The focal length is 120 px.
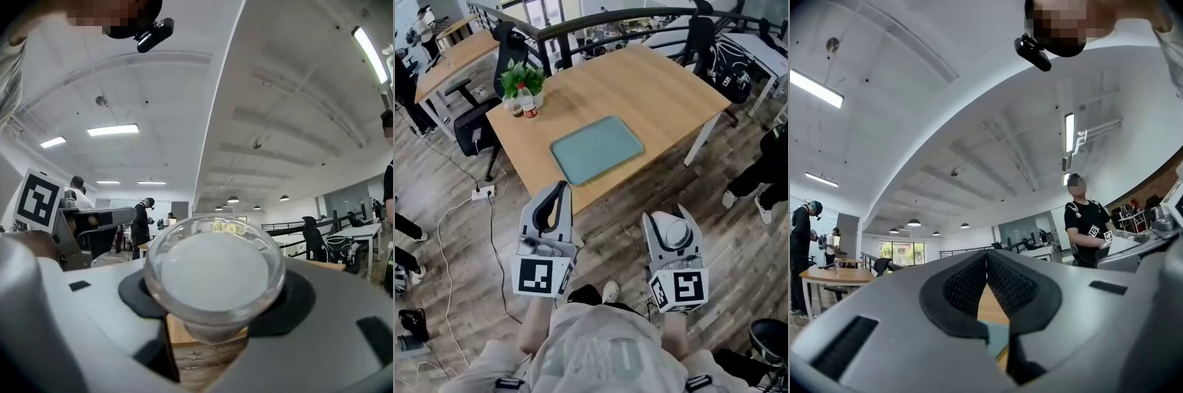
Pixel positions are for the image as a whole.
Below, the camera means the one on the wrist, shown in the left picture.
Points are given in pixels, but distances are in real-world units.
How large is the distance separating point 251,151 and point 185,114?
2606 millimetres

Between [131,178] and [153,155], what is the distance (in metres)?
2.575

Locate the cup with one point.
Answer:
[215, 276]

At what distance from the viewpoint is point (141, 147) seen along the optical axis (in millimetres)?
3892

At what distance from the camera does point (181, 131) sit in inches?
125.62

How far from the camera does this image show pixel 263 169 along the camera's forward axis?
4930mm

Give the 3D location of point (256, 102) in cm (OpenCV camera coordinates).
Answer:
(128.6, -214.0, 195.7)

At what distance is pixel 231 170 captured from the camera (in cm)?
515.2

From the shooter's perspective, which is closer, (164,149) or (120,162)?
(164,149)

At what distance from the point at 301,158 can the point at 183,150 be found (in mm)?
4908

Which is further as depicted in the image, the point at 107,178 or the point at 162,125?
the point at 107,178

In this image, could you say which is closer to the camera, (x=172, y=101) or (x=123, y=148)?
(x=172, y=101)

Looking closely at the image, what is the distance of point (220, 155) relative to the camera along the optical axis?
4.202m

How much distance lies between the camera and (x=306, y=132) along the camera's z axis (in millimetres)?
2335

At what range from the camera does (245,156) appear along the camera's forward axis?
160.39 inches

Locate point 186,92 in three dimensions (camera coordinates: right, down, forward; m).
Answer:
(-0.274, -2.207, 1.999)

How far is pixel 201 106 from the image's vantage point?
2326mm

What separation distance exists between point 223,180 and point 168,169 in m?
2.816
